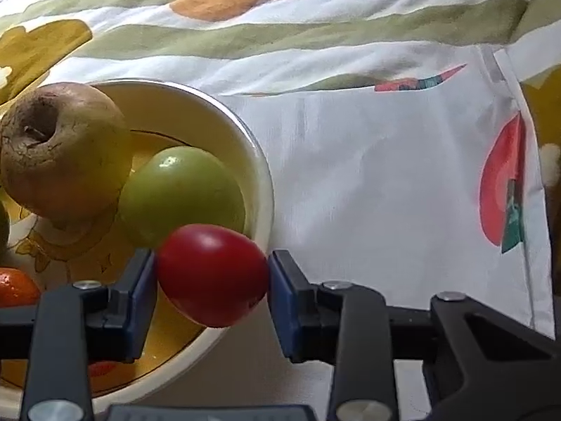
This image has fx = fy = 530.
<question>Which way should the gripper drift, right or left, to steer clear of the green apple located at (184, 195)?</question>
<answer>Right</answer>
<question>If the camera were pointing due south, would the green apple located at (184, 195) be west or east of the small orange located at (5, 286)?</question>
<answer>West</answer>
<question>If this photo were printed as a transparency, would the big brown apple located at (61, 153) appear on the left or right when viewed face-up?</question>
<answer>Left</answer>
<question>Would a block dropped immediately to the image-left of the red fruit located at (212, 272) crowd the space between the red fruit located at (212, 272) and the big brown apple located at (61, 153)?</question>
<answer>Yes</answer>
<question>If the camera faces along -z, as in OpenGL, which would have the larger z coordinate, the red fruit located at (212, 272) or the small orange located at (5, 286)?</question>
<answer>The red fruit</answer>
